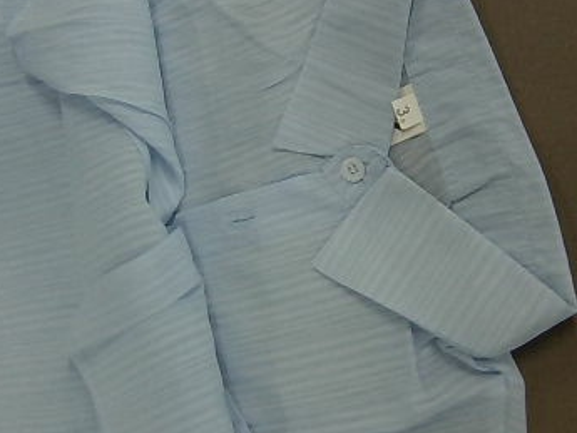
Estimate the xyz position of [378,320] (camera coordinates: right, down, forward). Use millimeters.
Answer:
(43, 49, 374)

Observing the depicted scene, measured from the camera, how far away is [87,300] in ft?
1.35

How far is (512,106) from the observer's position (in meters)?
0.36

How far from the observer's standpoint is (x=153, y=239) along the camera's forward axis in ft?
1.32

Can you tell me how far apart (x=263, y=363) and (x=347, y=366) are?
0.142ft

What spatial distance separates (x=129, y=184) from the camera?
407 millimetres

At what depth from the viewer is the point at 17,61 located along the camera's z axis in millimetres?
440

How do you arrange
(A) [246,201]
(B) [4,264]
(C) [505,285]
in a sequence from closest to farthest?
(C) [505,285] < (A) [246,201] < (B) [4,264]

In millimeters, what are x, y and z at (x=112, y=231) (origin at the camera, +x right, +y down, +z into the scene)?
(-93, 8, 407)

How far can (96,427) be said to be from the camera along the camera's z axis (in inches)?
16.58

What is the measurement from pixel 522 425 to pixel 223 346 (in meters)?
0.15

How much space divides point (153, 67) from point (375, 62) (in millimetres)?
123

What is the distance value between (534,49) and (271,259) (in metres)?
0.16

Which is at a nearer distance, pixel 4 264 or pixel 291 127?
pixel 291 127

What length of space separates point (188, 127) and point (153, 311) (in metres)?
0.10

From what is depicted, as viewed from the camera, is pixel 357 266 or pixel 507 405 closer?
pixel 507 405

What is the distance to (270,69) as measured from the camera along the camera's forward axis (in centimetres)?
40.2

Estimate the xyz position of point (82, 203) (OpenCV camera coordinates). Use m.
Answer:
(-0.113, -0.007, 0.421)

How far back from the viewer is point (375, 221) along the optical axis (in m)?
0.38

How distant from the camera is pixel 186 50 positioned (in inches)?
16.60

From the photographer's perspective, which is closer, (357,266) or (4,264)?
(357,266)

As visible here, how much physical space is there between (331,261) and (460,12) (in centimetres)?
13.5

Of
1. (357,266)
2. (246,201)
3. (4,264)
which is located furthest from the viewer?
(4,264)
